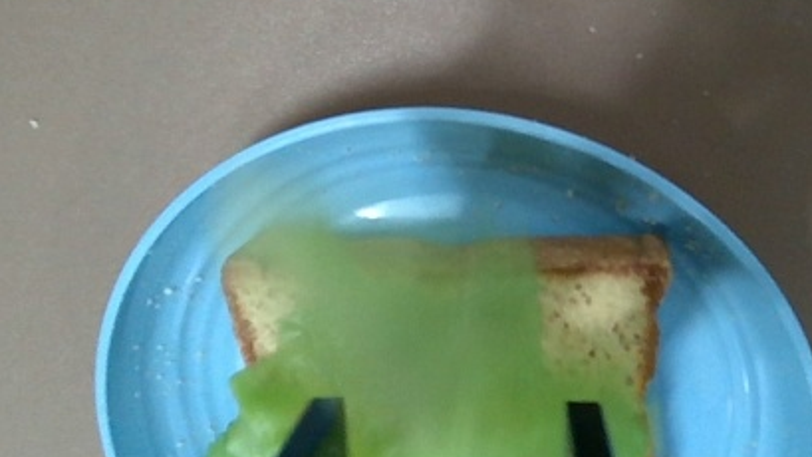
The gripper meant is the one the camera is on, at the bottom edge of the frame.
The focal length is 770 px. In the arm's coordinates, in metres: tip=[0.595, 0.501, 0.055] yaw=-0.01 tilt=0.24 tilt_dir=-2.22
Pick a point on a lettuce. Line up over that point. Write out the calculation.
Lettuce: at (435, 400)
Going straight down, the gripper lands at: (475, 386)
Offset right in the image ≈ -0.009 m
Offset up in the image ≈ -0.004 m
Image right, in the arm's axes = (cos(yaw), sin(yaw)) = (cos(-0.01), sin(-0.01)) = (1.000, -0.010)
Image up, in the arm's axes = (-sin(yaw), cos(yaw)) = (0.010, 1.000)
Move = offset right × image right + offset up × image up = -0.009 × (1.000, -0.010) + (-0.004) × (0.010, 1.000) = (-0.009, -0.004) m
Target = tip + move = (0.595, 0.501) + (-0.009, -0.004) = (0.586, 0.497) m
Distance to move = √((-0.009)² + (-0.004)²) = 0.010 m
Lined up to begin with (within 0.02 m)? 0.010 < 0.02, so yes
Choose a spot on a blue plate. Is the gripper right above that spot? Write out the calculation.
Blue plate: at (169, 322)
Going straight down, the gripper lands at: (475, 386)
Offset right in the image ≈ -0.091 m
Offset up in the image ≈ -0.001 m
Image right, in the arm's axes = (cos(yaw), sin(yaw)) = (cos(-0.01), sin(-0.01)) = (1.000, -0.010)
Image up, in the arm's axes = (-sin(yaw), cos(yaw)) = (0.010, 1.000)
Move = offset right × image right + offset up × image up = -0.091 × (1.000, -0.010) + (-0.001) × (0.010, 1.000) = (-0.091, 0.000) m
Target = tip + move = (0.595, 0.501) + (-0.091, 0.000) = (0.504, 0.501) m
Distance to move = √((-0.091)² + 0.000²) = 0.091 m
Lined up (within 0.02 m)? 0.091 ≥ 0.02, so no
